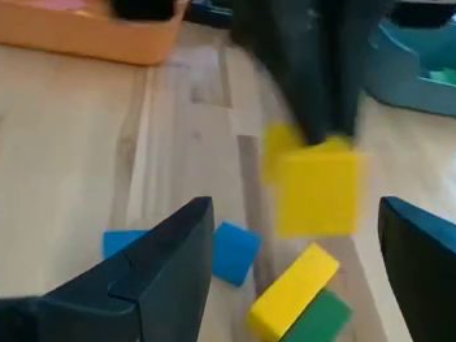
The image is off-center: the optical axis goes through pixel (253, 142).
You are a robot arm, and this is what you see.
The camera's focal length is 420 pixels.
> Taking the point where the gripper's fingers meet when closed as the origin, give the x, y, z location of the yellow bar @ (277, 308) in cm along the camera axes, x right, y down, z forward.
(-0.1, 8.2, 14.5)
